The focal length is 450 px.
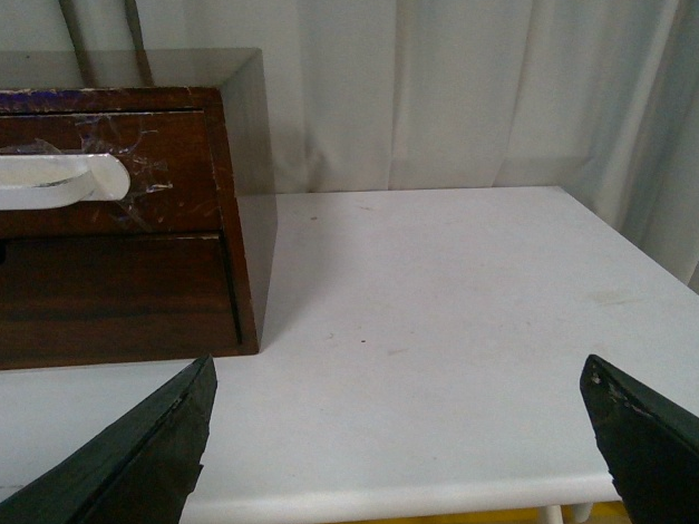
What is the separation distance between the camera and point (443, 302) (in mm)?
448

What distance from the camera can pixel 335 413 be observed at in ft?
1.079

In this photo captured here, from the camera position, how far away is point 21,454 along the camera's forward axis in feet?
0.983

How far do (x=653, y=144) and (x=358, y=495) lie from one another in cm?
64.3

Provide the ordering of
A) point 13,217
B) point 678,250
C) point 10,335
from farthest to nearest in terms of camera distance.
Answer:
point 678,250 > point 10,335 > point 13,217

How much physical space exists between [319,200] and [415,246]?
189mm

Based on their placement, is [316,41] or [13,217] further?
[316,41]

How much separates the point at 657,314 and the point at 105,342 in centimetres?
50.3

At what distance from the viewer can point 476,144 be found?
64.6cm

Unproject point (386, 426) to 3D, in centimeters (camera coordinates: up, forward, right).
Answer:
(-11.9, 31.9, 2.7)

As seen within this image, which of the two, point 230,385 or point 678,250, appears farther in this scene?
point 678,250

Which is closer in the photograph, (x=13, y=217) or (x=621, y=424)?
(x=621, y=424)

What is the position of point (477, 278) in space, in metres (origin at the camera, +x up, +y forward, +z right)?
(-0.018, 0.487, 0.141)

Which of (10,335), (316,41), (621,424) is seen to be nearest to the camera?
(621,424)

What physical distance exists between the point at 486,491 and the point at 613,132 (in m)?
0.565

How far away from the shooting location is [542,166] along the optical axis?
0.679 m

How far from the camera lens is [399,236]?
0.570 m

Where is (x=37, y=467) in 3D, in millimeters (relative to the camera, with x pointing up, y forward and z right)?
(-136, 291, -206)

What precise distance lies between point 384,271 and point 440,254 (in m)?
0.080

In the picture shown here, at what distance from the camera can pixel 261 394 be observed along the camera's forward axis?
34.4 cm

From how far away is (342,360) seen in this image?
1.234 ft

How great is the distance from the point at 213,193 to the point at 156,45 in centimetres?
35.4

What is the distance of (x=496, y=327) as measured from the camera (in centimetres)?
41.5
